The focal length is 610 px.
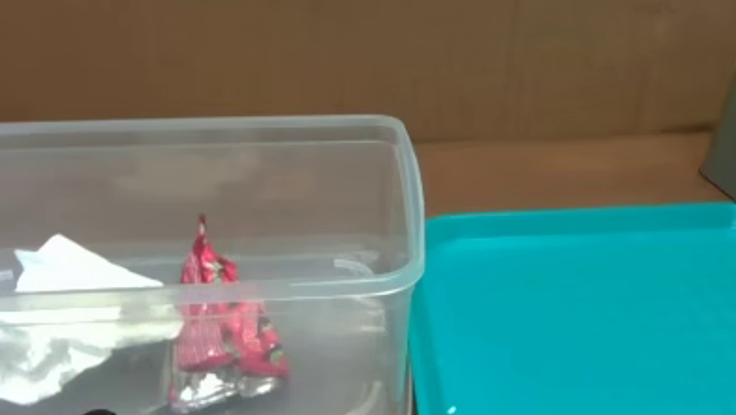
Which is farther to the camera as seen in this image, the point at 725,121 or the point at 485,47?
the point at 485,47

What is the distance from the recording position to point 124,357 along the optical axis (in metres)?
0.299

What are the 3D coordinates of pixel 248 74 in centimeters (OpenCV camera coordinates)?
(-11.0, -12.5, 58.8)

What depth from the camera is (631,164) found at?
22.21 inches

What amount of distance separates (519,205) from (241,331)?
1.009 feet

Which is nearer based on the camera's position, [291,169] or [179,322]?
[179,322]

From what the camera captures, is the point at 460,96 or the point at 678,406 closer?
the point at 678,406

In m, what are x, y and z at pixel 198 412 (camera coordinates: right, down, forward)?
(-0.082, 0.100, 0.303)

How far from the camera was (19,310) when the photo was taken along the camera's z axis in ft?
0.782

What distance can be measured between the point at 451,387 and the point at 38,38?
0.486m

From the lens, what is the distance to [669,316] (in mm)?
362

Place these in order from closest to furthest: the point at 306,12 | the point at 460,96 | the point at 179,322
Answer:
the point at 179,322 → the point at 306,12 → the point at 460,96

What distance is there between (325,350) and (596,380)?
6.30 inches

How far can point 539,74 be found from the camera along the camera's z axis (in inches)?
23.33

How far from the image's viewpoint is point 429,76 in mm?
591

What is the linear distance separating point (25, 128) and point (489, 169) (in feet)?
1.192

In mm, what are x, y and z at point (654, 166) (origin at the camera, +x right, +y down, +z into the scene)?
(272, -40, 559)

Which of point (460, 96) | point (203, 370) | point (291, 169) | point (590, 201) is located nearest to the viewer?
point (203, 370)

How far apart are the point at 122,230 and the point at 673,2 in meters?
0.520

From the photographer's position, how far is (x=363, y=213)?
41.5 centimetres

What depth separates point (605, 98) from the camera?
608 mm

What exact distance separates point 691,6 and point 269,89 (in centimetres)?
41.3

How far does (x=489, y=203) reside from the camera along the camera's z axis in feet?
1.661
